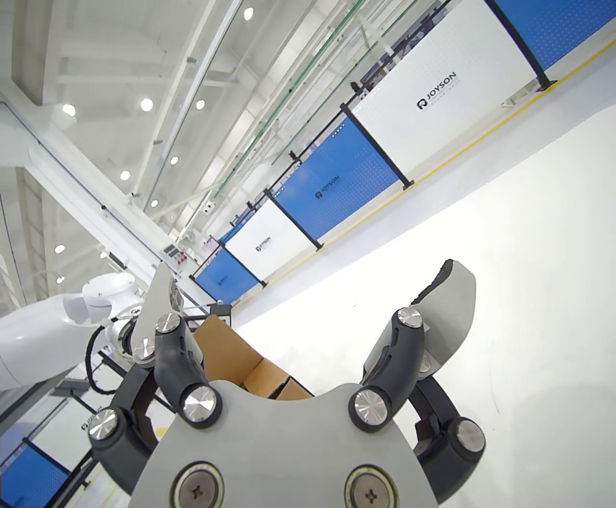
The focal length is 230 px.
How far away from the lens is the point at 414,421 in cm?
18.1

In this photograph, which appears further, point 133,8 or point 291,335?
point 133,8

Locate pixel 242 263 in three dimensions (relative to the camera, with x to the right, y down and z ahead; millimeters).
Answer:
(-897, 248, 3802)

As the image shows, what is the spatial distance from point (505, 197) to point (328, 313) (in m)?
0.33

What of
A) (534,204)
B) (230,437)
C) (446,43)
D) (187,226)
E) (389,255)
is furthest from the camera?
(187,226)

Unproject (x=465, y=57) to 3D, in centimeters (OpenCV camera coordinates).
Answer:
(157.5, -179.4, 192.9)

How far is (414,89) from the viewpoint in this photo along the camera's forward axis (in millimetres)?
2188

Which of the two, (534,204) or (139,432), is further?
(534,204)

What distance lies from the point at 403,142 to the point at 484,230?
8.708ft

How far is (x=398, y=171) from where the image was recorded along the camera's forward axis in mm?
2609

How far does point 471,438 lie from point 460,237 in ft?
1.00

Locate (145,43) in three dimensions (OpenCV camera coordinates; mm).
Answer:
(-2202, -3014, 3109)

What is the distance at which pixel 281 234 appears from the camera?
136.23 inches

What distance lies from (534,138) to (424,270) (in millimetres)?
2096

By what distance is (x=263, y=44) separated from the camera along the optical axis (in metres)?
4.10

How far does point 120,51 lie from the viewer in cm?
287.4

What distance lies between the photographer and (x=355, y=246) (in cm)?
246.6

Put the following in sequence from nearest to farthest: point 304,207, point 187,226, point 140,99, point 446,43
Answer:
1. point 446,43
2. point 304,207
3. point 140,99
4. point 187,226

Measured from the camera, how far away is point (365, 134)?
2.54 metres

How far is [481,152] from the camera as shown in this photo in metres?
1.94

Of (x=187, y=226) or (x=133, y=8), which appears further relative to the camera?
(x=187, y=226)

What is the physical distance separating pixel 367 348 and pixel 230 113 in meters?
5.60

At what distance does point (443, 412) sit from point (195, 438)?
0.08m
